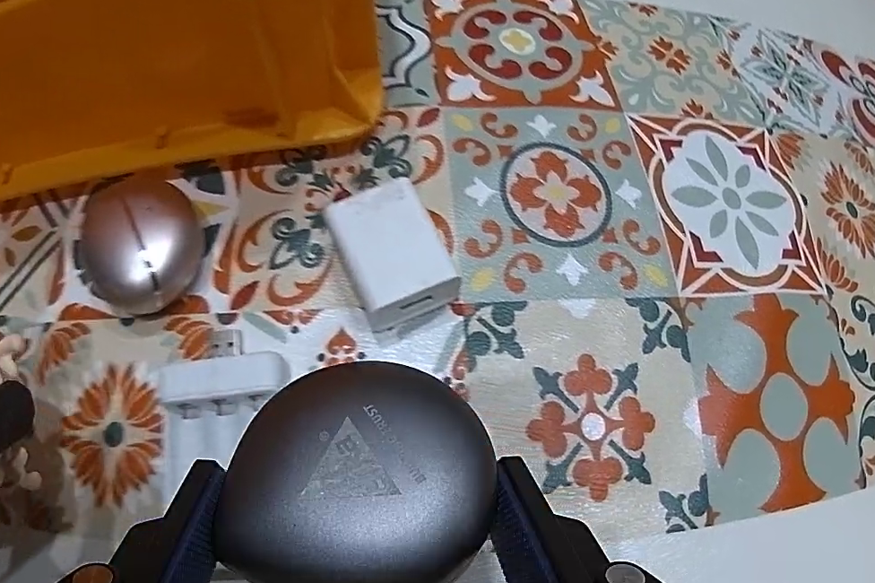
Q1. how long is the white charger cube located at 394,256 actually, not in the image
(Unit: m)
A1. About 0.05 m.

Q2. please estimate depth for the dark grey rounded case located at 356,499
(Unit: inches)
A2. About 4 in.

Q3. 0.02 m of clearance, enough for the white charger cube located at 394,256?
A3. No.

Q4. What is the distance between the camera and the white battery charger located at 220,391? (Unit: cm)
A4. About 19 cm.

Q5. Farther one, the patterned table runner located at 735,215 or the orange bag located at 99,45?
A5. The patterned table runner.

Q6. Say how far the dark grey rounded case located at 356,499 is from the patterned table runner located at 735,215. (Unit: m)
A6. About 0.23 m.

